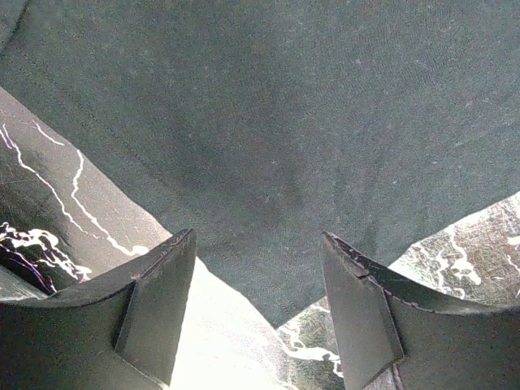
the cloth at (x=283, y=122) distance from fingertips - 58 mm
